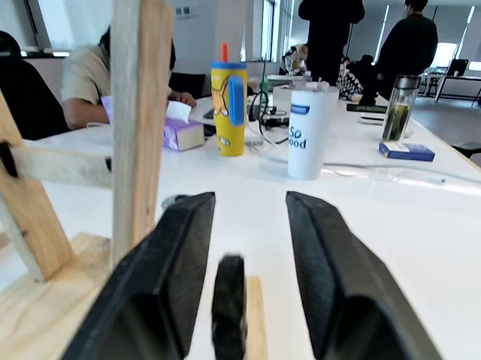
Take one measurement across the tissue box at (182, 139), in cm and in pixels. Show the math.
Real size ~ 7.5 cm
Opposite edges: (181, 151), (185, 123)
Size in pixels = sqrt((185 - 181)**2 + (151 - 123)**2) = 28 px
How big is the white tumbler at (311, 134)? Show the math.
Real size ~ 16.8 cm
Opposite edges: (308, 179), (315, 89)
Size in pixels = sqrt((315 - 308)**2 + (179 - 89)**2) = 90 px
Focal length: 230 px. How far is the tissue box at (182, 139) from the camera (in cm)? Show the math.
Depth = focal length * real size / size in pixels = 230 * 7.5 / 28 = 61.6 cm
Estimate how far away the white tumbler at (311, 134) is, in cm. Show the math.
Depth = focal length * real size / size in pixels = 230 * 16.8 / 90 = 42.9 cm
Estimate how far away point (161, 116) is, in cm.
15.7
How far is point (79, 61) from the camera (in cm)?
84.6
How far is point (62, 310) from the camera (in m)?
0.19
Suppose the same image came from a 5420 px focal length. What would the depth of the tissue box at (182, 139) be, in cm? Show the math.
Depth = focal length * real size / size in pixels = 5420 * 7.5 / 28 = 1451.8 cm
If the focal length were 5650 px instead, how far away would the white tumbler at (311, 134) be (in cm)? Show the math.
Depth = focal length * real size / size in pixels = 5650 * 16.8 / 90 = 1054.7 cm
